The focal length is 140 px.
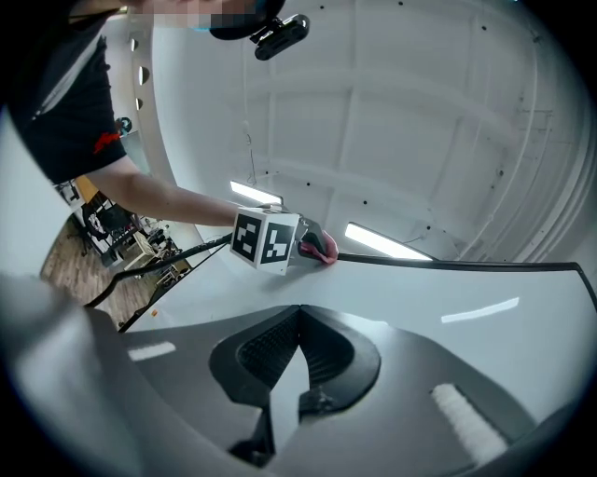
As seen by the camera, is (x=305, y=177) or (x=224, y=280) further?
(x=305, y=177)

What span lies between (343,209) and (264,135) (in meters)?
2.087

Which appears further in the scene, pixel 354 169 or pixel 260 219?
pixel 354 169

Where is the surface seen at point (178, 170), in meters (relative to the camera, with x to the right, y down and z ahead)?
(-2.525, -1.400, 2.244)

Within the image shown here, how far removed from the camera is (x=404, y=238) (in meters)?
1.957

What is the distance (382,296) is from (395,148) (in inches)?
81.50

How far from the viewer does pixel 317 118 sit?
1.747 m

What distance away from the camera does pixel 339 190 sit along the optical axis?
2199 mm

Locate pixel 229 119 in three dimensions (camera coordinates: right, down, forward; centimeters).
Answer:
(-163.7, -278.7, 253.9)

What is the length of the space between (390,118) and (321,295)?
7.145 feet

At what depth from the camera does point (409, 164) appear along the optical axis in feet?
4.668

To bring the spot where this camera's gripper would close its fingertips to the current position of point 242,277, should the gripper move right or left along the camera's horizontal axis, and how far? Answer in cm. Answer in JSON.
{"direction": "left", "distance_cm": 15.3}

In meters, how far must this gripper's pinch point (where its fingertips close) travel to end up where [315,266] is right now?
0.210

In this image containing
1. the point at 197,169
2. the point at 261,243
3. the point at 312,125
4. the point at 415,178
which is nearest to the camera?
the point at 261,243

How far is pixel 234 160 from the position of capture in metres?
3.115

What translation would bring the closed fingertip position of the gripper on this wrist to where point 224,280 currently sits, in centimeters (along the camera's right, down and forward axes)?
(-22.4, 8.0, 28.7)

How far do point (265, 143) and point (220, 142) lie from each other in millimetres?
1289

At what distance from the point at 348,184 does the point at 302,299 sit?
2.171 meters

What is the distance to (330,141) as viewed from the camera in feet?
6.081

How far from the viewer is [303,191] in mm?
2619

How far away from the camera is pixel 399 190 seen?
1.675 meters

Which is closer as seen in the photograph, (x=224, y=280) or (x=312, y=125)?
(x=224, y=280)

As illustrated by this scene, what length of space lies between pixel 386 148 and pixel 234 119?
10.245ft

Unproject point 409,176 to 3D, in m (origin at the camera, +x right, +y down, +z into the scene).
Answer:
(1.453, -0.814, 1.505)

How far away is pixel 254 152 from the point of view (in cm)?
269.9

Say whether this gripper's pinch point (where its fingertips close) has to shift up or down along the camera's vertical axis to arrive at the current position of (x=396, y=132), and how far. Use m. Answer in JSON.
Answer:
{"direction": "up", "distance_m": 1.371}

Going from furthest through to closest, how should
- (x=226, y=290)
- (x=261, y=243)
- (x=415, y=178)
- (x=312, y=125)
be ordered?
(x=312, y=125) > (x=415, y=178) > (x=226, y=290) > (x=261, y=243)
